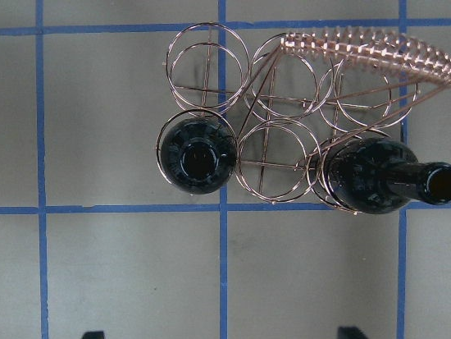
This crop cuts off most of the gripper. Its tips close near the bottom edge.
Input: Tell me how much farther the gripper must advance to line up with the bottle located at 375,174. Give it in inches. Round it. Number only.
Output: 7
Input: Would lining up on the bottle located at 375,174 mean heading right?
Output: Yes
